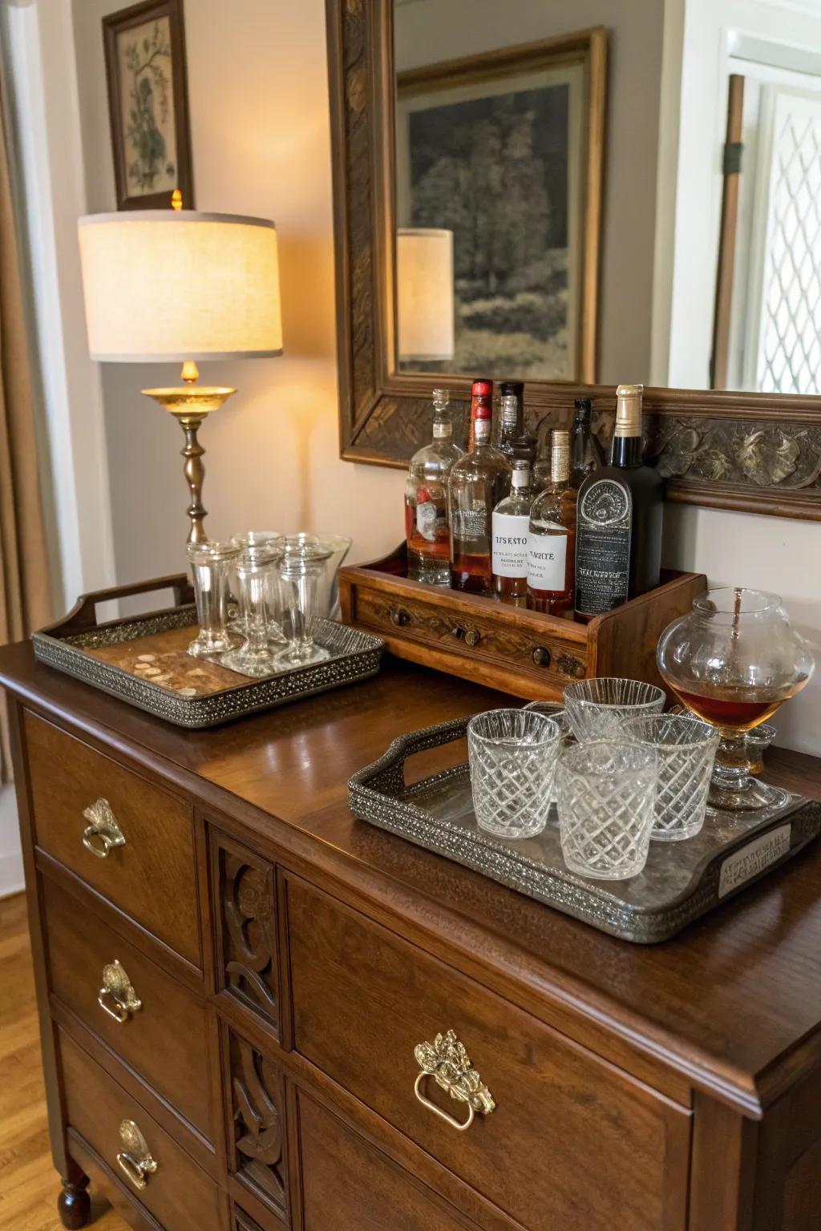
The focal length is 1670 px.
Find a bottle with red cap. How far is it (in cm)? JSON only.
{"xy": [475, 496], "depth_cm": 201.6}
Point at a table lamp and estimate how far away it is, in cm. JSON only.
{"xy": [182, 307], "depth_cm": 220.7}
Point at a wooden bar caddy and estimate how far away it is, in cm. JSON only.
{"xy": [511, 629], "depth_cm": 189.4}
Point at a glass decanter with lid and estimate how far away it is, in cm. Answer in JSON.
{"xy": [735, 679], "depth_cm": 171.4}
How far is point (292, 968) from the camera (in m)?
1.74
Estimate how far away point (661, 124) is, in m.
1.88
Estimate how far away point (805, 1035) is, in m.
1.37
